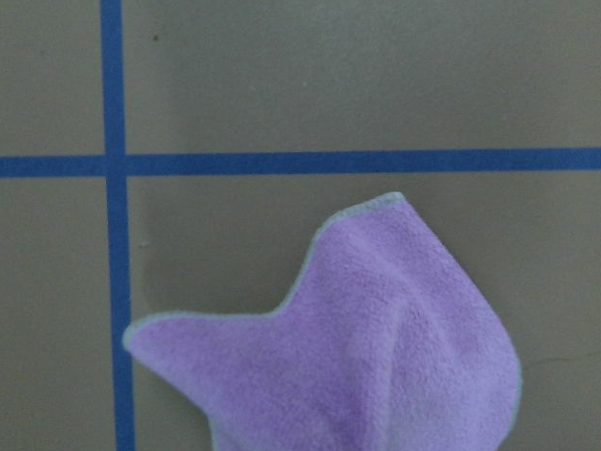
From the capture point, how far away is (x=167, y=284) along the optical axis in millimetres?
214

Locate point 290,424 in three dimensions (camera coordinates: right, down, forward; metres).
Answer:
(-0.004, 0.081, 0.179)

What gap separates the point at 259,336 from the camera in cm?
19.5

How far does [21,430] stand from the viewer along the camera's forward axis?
22.5 cm

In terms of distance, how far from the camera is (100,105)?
0.208 meters

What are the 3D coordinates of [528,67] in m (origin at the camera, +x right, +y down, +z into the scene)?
(0.101, -0.070, 0.194)

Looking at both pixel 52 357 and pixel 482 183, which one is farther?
pixel 52 357

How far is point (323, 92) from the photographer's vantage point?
20.0 centimetres

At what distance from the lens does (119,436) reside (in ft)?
0.729

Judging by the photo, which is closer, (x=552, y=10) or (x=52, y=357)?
(x=552, y=10)

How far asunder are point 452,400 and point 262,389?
0.077 meters

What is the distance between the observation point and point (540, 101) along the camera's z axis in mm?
195

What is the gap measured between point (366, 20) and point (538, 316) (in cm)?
15.6

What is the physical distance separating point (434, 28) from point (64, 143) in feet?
0.585

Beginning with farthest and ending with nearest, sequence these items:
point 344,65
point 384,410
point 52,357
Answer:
point 52,357, point 344,65, point 384,410

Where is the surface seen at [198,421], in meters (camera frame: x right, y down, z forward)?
(-0.050, 0.097, 0.219)

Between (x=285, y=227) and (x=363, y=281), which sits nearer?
(x=363, y=281)

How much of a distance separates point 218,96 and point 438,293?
132mm

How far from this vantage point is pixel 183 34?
202mm

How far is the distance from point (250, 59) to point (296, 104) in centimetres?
2.9

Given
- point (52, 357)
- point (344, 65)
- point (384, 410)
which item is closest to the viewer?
point (384, 410)

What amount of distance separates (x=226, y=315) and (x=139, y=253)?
5.1 cm

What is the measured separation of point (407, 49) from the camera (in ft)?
0.644
